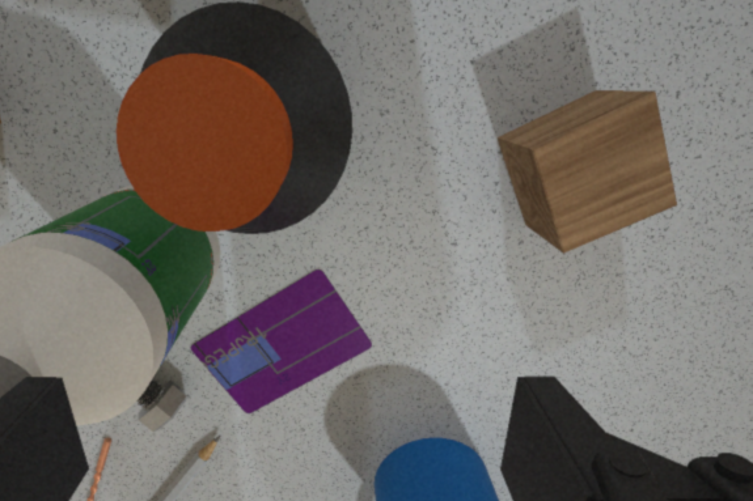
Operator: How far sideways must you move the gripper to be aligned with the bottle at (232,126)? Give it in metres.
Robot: left 0.009
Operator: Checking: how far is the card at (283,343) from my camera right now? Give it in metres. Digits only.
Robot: 0.267
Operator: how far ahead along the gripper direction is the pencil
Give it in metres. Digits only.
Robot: 0.142
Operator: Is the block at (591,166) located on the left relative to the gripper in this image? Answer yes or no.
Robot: No.
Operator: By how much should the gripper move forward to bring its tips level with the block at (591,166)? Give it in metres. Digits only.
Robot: 0.111
